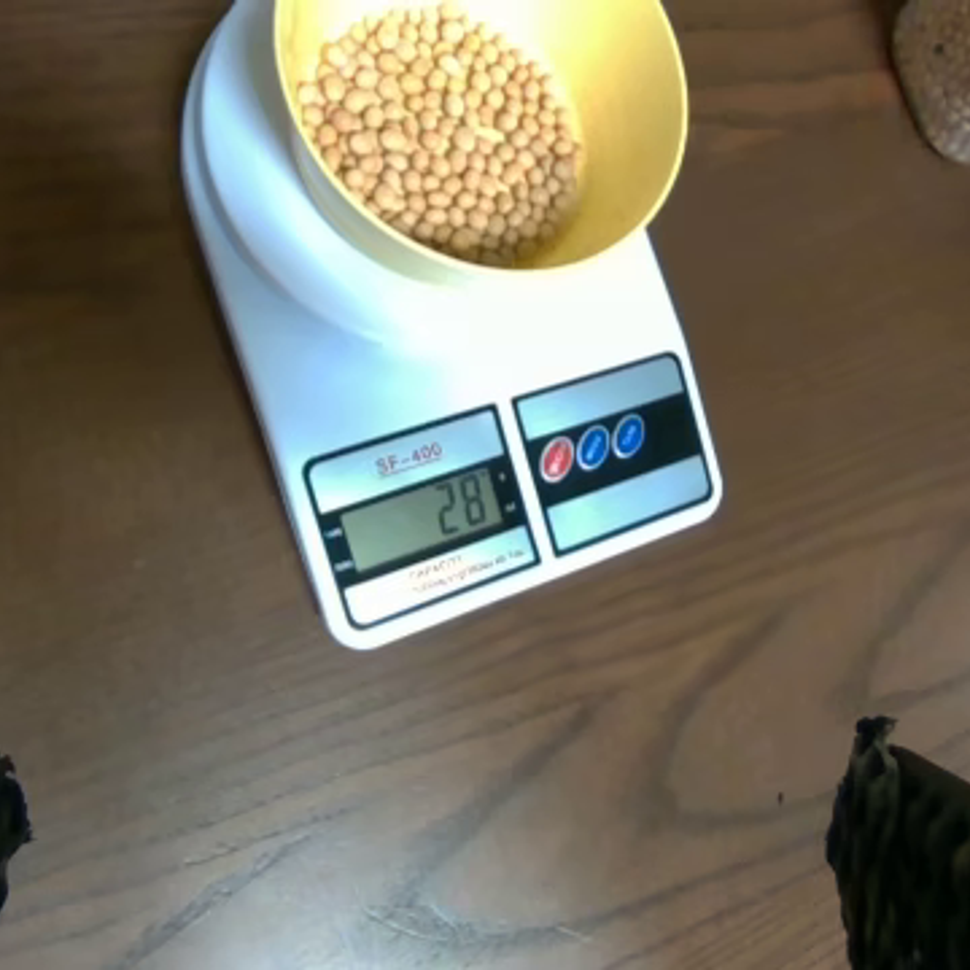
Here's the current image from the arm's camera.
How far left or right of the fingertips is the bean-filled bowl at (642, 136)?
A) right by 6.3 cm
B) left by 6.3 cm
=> A)
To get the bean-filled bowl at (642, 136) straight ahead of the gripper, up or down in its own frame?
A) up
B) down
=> A)
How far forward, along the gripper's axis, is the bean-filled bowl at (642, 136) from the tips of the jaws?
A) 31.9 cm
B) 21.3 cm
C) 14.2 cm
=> B)
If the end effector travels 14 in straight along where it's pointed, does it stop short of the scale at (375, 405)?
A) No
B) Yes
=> A)
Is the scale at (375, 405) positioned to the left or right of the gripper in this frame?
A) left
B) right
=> A)
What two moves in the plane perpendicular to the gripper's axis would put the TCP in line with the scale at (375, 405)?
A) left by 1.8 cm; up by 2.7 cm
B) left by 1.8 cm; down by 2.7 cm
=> B)
